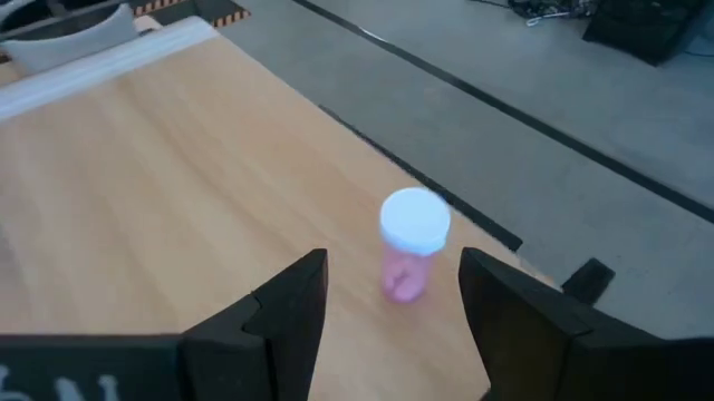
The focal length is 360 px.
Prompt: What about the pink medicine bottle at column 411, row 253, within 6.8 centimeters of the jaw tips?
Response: yes

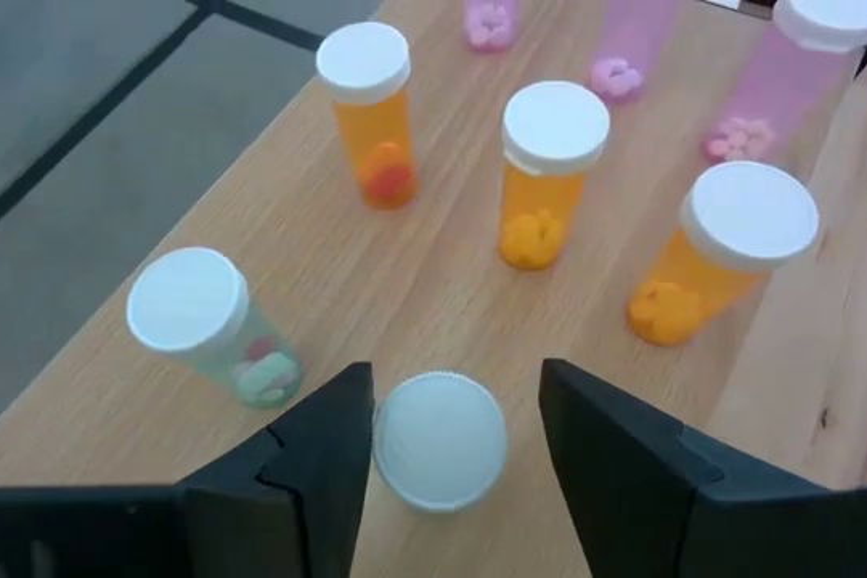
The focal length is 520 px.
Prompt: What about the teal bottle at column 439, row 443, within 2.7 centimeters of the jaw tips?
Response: yes

